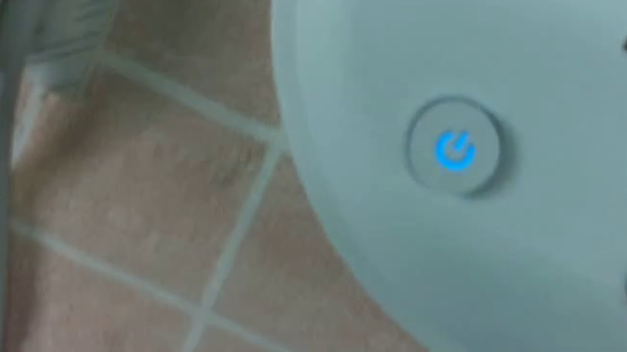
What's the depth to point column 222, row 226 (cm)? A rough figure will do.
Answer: 19 centimeters
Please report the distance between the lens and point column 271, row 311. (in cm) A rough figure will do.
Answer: 19 centimeters
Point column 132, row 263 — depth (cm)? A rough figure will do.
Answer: 19 centimeters
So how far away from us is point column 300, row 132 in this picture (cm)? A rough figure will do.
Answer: 15 centimeters
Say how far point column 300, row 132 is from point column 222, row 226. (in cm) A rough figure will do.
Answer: 4 centimeters
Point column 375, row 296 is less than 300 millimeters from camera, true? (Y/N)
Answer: Y
